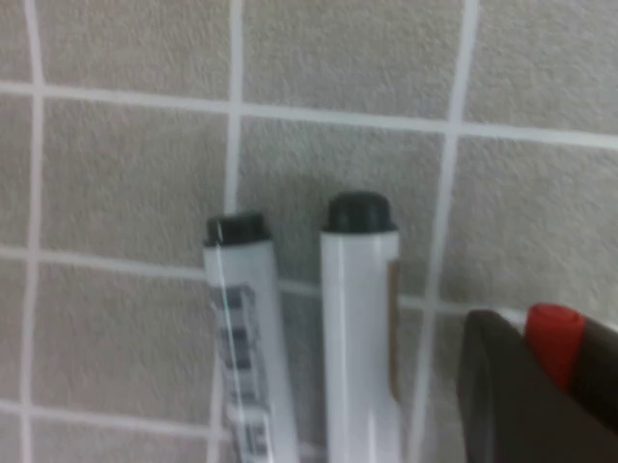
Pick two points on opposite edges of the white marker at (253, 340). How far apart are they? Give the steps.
Physical size ≈ 1.5 cm
Endpoints: (218, 345), (283, 336)
Apparent size = sqrt((283 - 218)^2 + (345 - 336)^2) = 66 px
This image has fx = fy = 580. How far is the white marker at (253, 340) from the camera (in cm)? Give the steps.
Depth = focal length * physical size / apparent size = 580 * 1.5 / 66 = 13.2 cm
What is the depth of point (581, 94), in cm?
12.4
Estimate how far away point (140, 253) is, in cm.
14.6
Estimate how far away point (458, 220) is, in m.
0.132
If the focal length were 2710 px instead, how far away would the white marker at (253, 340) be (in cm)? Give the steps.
Depth = focal length * physical size / apparent size = 2710 * 1.5 / 66 = 61.6 cm
